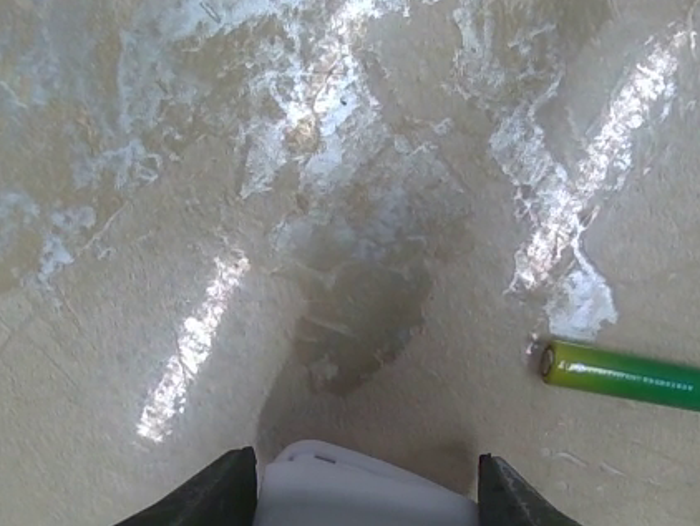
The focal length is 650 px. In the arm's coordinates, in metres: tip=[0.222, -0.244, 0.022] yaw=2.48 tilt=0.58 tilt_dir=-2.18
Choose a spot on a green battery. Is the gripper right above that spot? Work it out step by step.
Green battery: at (569, 365)
Where the gripper would land: (366, 465)
Offset right in the image ≈ 0.046 m
Offset up in the image ≈ 0.023 m
Image right, in the arm's axes = (cos(yaw), sin(yaw)) = (cos(2.48), sin(2.48)) = (-0.789, 0.614)
Image up, in the arm's axes = (-sin(yaw), cos(yaw)) = (-0.614, -0.789)
Move = offset right · image right + offset up · image up = 0.046 · (-0.789, 0.614) + 0.023 · (-0.614, -0.789) = (-0.050, 0.010) m
New position = tip + move = (0.222, -0.244) + (-0.050, 0.010) = (0.172, -0.234) m
Distance to move = √((-0.050)² + 0.010²) = 0.051 m
Lined up (within 0.02 m)? 0.051 ≥ 0.02, so no
